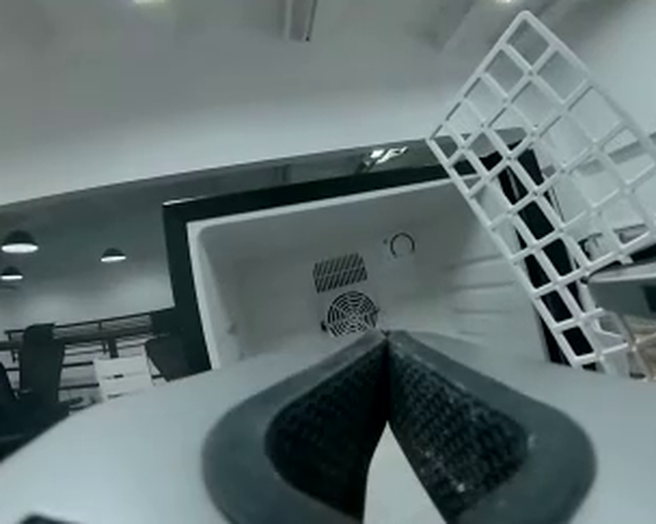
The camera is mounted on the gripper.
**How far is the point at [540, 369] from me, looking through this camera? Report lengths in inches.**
The depth is 3.0 in.

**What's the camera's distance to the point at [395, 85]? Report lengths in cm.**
Looks like 287.8 cm.

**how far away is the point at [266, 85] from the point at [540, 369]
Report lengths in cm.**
My estimate is 309.9 cm.

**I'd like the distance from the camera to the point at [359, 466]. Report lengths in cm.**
The point at [359, 466] sits about 10.3 cm away.

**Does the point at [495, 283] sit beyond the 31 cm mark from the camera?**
yes

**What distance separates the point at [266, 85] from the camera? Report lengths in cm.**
Close to 264.9 cm.

